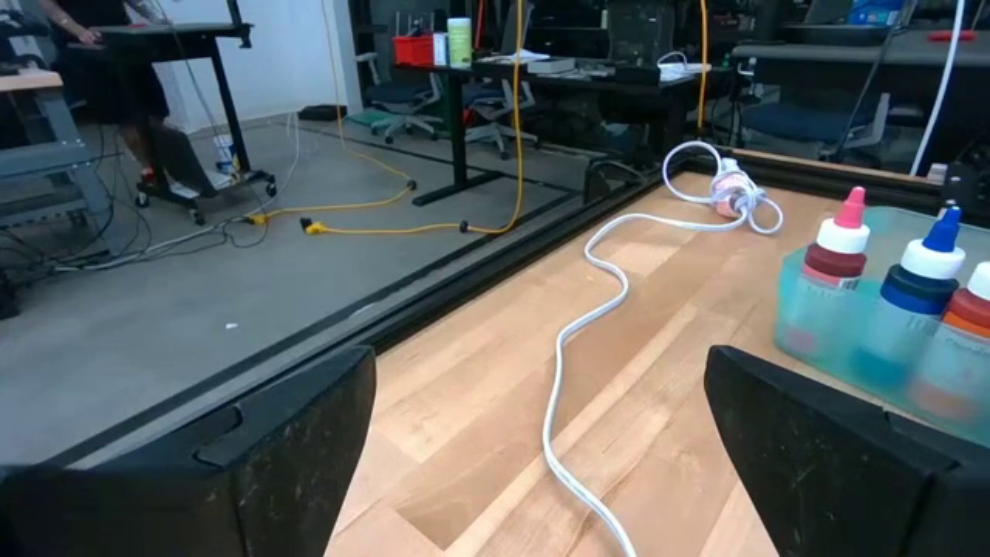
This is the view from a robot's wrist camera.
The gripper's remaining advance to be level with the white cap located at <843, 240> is 212 millimeters.
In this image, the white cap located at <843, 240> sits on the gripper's right.
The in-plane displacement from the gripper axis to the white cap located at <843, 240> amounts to 209 millimeters to the right and 26 millimeters down.
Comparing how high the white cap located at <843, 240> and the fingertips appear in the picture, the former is higher.
